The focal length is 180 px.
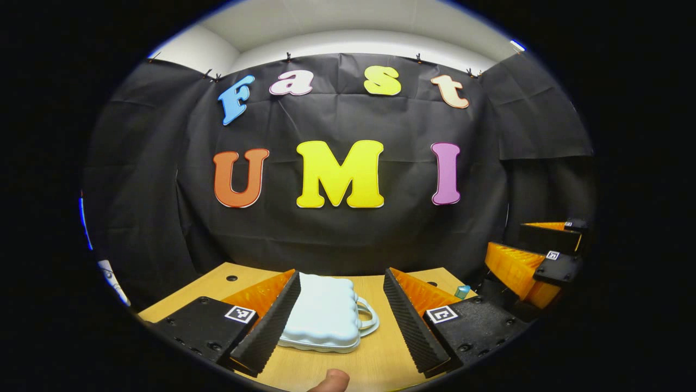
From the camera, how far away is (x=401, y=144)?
63.7cm

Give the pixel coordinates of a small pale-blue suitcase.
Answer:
[324, 316]

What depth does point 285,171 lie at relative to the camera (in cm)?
64.5

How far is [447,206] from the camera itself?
63.7 centimetres

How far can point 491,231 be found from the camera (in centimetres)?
58.2

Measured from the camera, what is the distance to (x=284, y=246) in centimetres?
65.6

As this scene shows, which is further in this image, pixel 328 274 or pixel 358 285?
pixel 328 274

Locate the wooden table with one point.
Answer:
[375,359]

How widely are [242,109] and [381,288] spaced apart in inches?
42.82

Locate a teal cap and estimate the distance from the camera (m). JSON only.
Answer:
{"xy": [462, 292], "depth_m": 0.312}

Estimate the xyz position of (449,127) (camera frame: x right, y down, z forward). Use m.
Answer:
(0.467, -0.369, 0.624)

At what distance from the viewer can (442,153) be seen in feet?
2.047

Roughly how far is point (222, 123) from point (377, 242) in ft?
3.235

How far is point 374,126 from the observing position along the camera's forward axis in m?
0.637

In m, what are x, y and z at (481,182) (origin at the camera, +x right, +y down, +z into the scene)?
(0.622, -0.083, 0.619)

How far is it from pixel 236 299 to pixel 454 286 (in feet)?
2.297

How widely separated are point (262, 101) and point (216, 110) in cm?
32.0

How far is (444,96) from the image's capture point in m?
0.615
